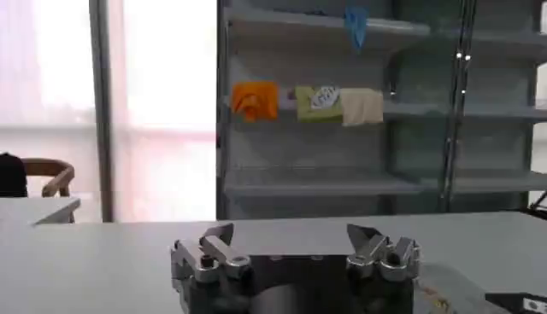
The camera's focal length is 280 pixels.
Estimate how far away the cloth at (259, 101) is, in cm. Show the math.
True size: about 18.3 cm
Edges: (232, 101), (278, 101)
Apparent size = 278 - 232 = 46 px
Depth = focal length * true size / apparent size = 280 * 18.3 / 46 = 111.4 cm
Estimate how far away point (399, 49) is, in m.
1.455
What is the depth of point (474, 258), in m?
0.487
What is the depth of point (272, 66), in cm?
151.4
